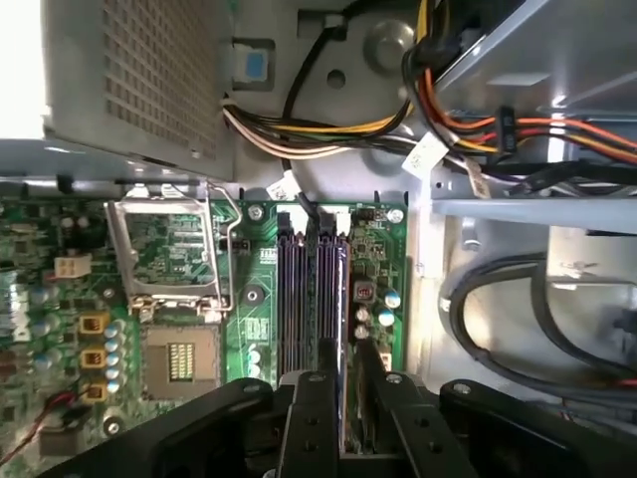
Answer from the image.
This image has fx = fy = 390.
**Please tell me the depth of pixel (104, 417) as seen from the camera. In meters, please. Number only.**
0.211

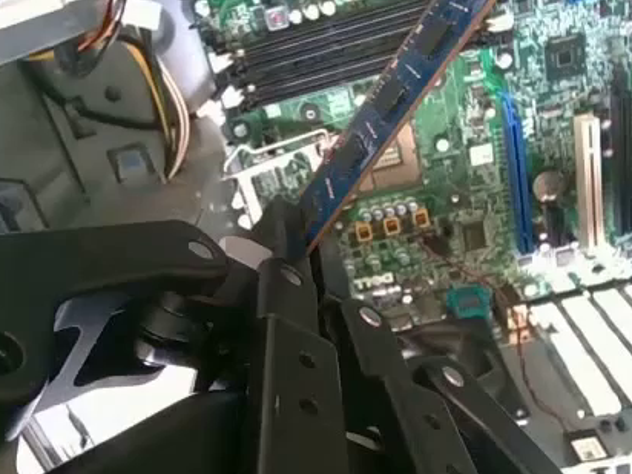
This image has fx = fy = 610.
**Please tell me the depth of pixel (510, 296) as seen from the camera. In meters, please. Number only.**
0.413

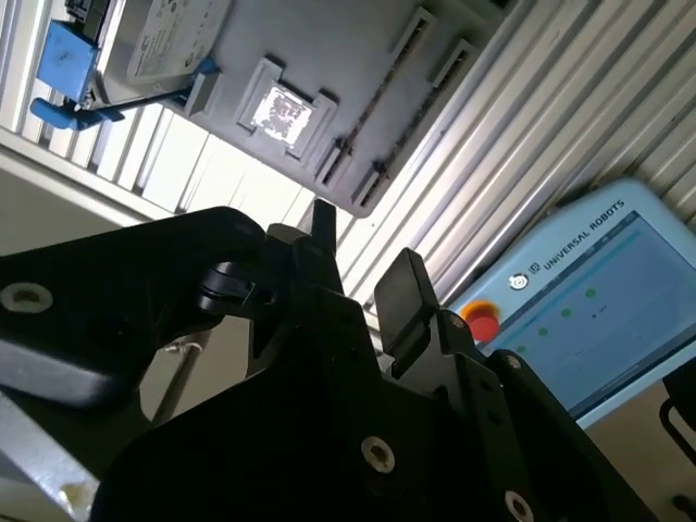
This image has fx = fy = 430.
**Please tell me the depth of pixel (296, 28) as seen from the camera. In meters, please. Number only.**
0.308

